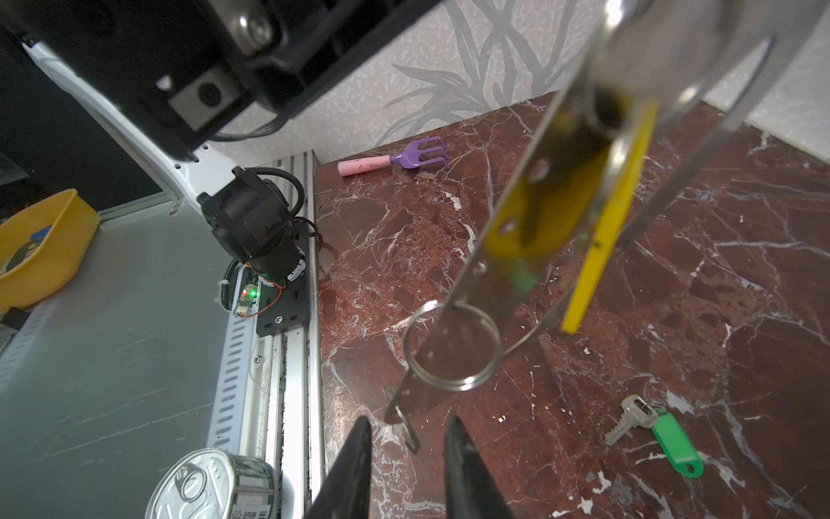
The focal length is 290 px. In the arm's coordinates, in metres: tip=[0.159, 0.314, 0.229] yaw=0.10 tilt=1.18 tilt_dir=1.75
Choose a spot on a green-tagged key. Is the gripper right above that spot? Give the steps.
Green-tagged key: pixel (675, 444)
Going straight down, the gripper lands at: (447, 490)
Offset right in the image ≈ 0.196 m
Offset up in the image ≈ 0.025 m
Image right, in the arm's axes = (cos(yaw), sin(yaw)) = (cos(0.10), sin(0.10)) = (0.995, 0.100)
Image up, in the arm's axes = (-sin(yaw), cos(yaw)) = (-0.100, 0.995)
Move = offset right × image right + offset up × image up = 0.196 × (0.995, 0.100) + 0.025 × (-0.100, 0.995) = (0.193, 0.044) m
New position = tip + move = (0.159, 0.314) + (0.193, 0.044) = (0.352, 0.358) m
Distance to move = √(0.193² + 0.044²) = 0.198 m
Lined up (within 0.02 m)? 0.198 ≥ 0.02, so no
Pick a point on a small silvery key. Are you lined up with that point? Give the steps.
Small silvery key: pixel (638, 413)
Going straight down, the gripper lands at: (447, 490)
Offset right in the image ≈ 0.179 m
Offset up in the image ≈ 0.048 m
Image right, in the arm's axes = (cos(yaw), sin(yaw)) = (cos(0.10), sin(0.10)) = (0.995, 0.100)
Image up, in the arm's axes = (-sin(yaw), cos(yaw)) = (-0.100, 0.995)
Move = offset right × image right + offset up × image up = 0.179 × (0.995, 0.100) + 0.048 × (-0.100, 0.995) = (0.173, 0.066) m
New position = tip + move = (0.159, 0.314) + (0.173, 0.066) = (0.332, 0.380) m
Distance to move = √(0.173² + 0.066²) = 0.185 m
Lined up (within 0.02 m)? 0.185 ≥ 0.02, so no
